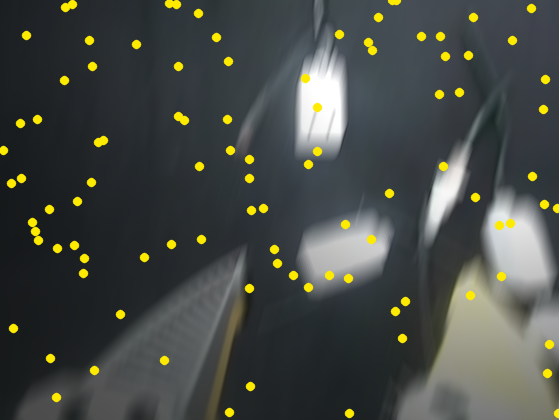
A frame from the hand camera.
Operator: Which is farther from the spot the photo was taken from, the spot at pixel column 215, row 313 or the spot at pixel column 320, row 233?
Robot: The spot at pixel column 320, row 233
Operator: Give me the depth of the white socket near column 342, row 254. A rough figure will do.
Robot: About 24 cm
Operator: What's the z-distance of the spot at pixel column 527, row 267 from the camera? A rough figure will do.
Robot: About 23 cm
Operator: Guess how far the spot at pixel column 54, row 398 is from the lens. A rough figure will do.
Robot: About 7 cm
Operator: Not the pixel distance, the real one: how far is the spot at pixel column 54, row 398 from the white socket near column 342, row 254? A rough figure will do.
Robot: About 19 cm
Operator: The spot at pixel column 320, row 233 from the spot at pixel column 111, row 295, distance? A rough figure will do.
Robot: About 14 cm
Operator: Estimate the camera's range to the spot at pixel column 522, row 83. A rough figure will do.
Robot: About 26 cm
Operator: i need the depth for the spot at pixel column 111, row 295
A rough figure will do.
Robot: About 26 cm
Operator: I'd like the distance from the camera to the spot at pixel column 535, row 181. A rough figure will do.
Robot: About 26 cm
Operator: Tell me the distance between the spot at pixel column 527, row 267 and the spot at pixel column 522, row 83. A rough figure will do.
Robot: About 12 cm
